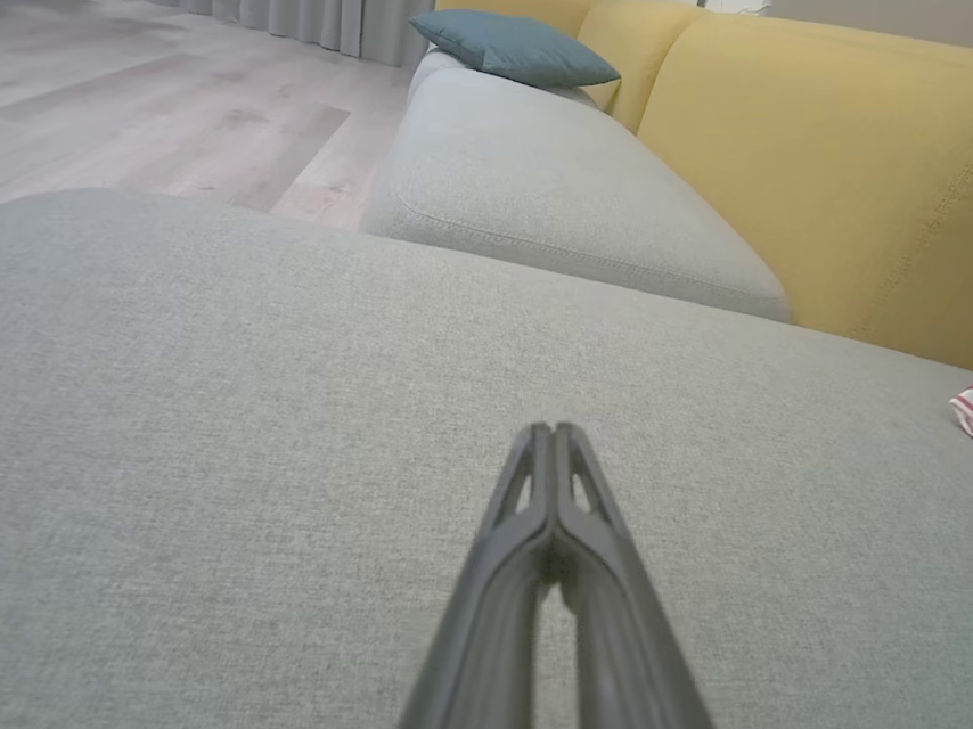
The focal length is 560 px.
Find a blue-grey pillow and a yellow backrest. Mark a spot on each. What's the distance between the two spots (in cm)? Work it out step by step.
Blue-grey pillow: at (521, 50), depth ≈ 152.9 cm
Yellow backrest: at (921, 170), depth ≈ 63.8 cm
Difference across the image ≈ 85.8 cm
Depth difference = 152.9 − 63.8 = 89.1 cm
Distance = √(difference across the image² + depth difference²) = √(85.8² + 89.1²) = 123.7 cm
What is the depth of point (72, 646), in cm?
15.4
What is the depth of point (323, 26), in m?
3.121
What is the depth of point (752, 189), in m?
0.962
